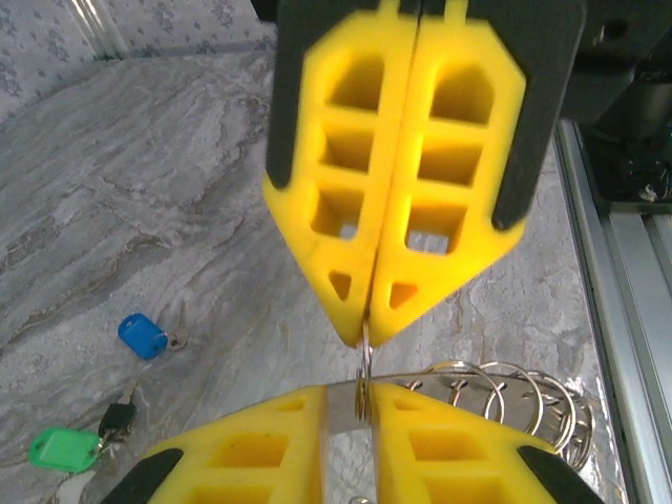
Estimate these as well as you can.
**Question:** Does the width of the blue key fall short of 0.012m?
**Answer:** No.

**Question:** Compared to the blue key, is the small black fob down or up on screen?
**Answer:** Down.

